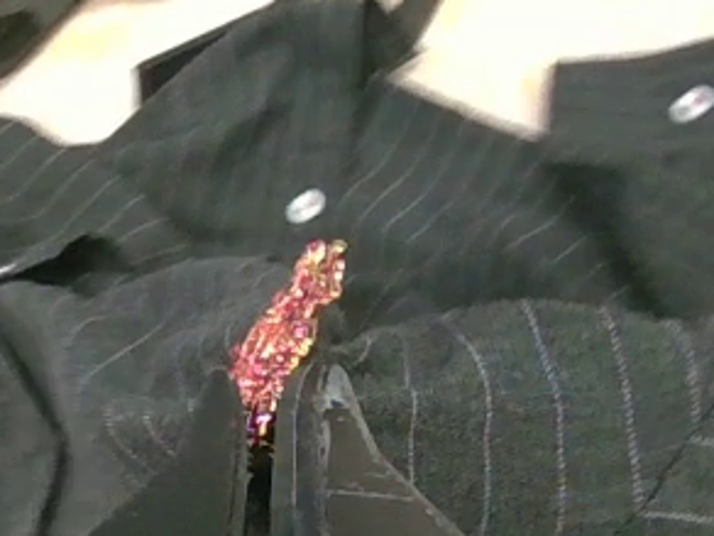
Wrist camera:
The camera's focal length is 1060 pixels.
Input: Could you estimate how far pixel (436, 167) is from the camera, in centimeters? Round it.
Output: 40 cm.
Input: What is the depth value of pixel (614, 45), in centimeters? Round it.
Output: 44 cm.
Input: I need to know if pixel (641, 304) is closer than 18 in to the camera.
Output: Yep.
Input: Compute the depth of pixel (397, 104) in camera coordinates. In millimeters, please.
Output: 422 mm.
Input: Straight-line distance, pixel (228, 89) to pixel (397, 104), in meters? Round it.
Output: 0.07 m.
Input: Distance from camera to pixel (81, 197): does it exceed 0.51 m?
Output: Nope.
